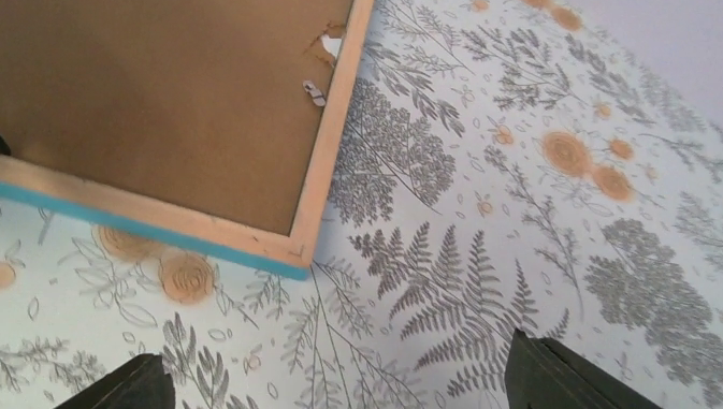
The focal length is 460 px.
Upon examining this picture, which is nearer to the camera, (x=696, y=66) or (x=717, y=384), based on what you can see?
(x=717, y=384)

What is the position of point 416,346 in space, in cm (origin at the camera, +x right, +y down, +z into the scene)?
(3.0, 7.9, 25.8)

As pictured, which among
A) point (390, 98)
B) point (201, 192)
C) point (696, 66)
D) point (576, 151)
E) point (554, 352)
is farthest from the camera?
point (696, 66)

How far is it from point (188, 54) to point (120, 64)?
0.042 m

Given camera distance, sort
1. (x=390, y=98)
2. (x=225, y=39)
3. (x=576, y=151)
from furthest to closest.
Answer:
(x=576, y=151) > (x=390, y=98) > (x=225, y=39)

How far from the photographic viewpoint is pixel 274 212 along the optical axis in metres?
0.259

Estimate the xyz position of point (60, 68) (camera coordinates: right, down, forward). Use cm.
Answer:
(-17.8, -8.1, 26.0)

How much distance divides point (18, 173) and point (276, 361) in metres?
0.161

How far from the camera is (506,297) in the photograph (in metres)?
0.288

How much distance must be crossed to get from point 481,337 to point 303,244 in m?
0.118

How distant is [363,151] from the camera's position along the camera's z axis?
1.010ft

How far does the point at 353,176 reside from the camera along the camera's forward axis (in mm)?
297

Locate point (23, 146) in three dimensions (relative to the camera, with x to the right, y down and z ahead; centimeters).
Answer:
(-18.2, -3.1, 23.5)

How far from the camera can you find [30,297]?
8.31 inches

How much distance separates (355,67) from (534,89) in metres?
0.162

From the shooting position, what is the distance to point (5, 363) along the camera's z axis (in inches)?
7.72

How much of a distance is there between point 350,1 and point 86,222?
0.807 feet

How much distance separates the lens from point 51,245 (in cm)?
22.4

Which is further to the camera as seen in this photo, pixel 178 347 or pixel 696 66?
pixel 696 66

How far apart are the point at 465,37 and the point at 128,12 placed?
0.845ft

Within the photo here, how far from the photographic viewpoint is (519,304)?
28.9 cm

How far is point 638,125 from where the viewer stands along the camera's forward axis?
0.402m

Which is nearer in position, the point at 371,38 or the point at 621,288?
the point at 621,288
